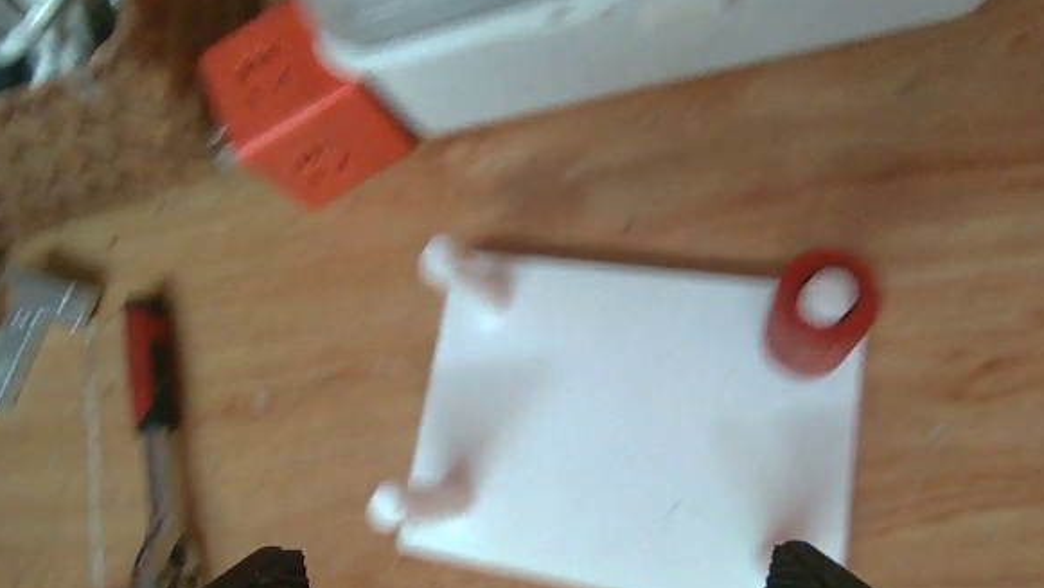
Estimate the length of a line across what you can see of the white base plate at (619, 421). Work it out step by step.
True size ~ 15.9 cm
Opposite edges: (429, 387), (853, 471)
Size in the image = sqrt((853 - 429)**2 + (471 - 387)**2) = 432 px
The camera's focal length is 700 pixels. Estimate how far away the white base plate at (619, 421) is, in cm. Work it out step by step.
Distance from the camera = focal length * true size / size in the image = 700 * 15.9 / 432 = 25.8 cm
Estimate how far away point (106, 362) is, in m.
0.342
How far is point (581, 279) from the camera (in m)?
0.276
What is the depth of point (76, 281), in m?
0.357
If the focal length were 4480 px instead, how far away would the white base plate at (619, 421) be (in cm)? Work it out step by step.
Distance from the camera = focal length * true size / size in the image = 4480 * 15.9 / 432 = 164.9 cm
